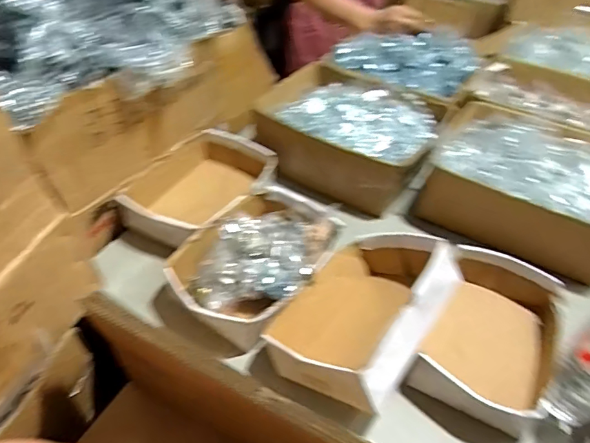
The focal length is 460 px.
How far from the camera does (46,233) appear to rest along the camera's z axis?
550mm

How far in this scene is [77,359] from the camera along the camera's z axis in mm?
649

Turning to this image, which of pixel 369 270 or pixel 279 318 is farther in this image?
pixel 369 270

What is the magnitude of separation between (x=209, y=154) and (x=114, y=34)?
311mm

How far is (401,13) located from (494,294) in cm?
71.7

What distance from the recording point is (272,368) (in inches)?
24.25

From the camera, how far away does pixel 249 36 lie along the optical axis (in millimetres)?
1218

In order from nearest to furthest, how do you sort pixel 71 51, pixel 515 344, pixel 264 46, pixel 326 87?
pixel 71 51 → pixel 515 344 → pixel 326 87 → pixel 264 46

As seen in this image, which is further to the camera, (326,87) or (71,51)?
(326,87)

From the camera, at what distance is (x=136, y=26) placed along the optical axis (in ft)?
2.205

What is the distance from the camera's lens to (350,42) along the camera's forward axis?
1042mm

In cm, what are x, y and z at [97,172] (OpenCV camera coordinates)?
(-30.1, -7.4, 70.5)

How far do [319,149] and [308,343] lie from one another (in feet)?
1.133

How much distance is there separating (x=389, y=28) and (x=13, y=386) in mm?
1020

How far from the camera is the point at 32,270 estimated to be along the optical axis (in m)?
0.540

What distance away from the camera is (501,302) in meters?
0.703

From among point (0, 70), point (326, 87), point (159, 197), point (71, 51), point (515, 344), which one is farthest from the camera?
point (326, 87)

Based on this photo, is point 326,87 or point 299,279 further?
point 326,87

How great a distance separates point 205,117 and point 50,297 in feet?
1.581

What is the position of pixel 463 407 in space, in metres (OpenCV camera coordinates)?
(0.212, 0.233, 0.582)

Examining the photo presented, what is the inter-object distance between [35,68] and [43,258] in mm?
233

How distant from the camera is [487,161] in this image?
0.807m

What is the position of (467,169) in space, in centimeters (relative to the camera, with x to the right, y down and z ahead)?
(29.8, -9.0, 80.4)
